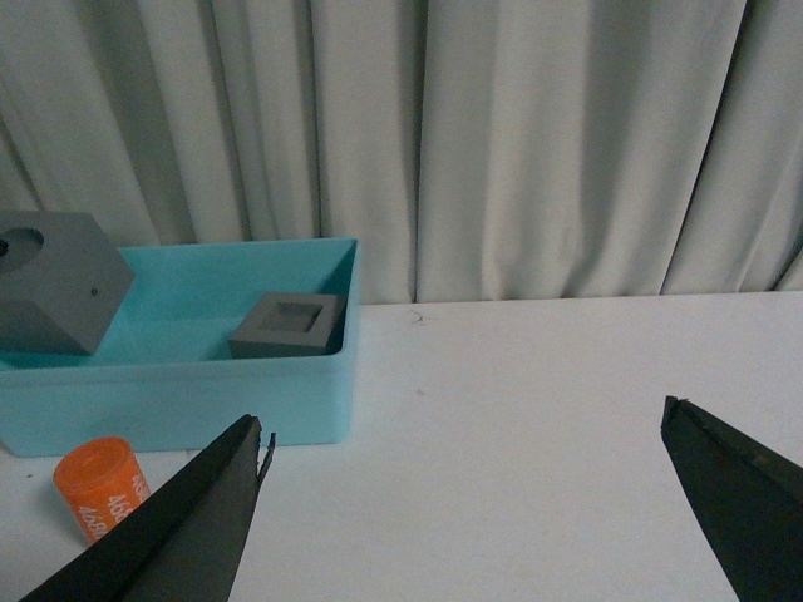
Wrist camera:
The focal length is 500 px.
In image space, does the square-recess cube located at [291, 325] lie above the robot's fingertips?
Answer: Yes.
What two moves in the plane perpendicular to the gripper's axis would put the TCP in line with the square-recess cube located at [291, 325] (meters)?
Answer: It's 0.113 meters left and 0.181 meters down.
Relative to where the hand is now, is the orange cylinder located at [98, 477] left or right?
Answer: Hmm, left.
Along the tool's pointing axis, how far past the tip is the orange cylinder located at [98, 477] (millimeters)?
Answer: Estimated 146 millimeters.
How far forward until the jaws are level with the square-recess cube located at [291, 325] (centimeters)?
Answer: Estimated 32.3 centimeters.
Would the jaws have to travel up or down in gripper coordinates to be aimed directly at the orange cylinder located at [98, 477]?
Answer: Move down.
